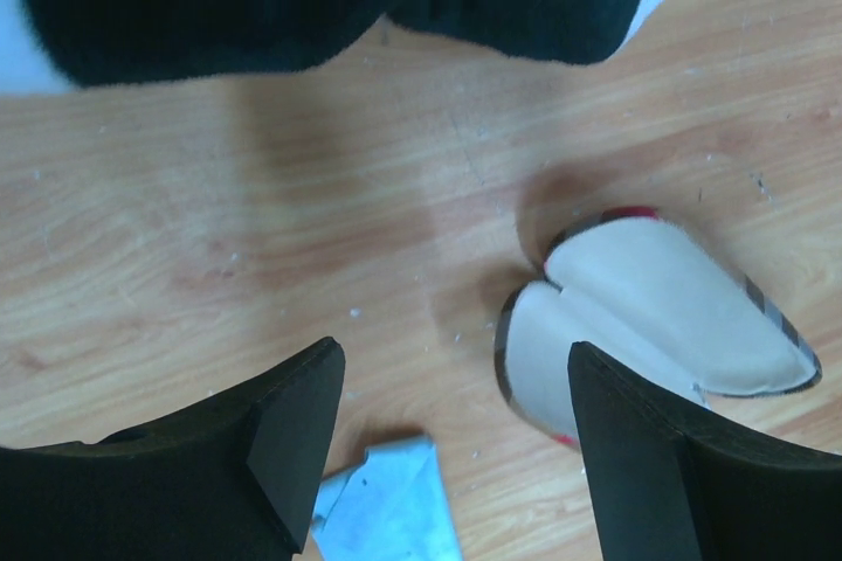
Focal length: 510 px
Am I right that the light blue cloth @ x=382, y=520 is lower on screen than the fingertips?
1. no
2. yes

2

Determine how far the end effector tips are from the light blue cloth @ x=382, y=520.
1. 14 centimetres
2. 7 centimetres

1

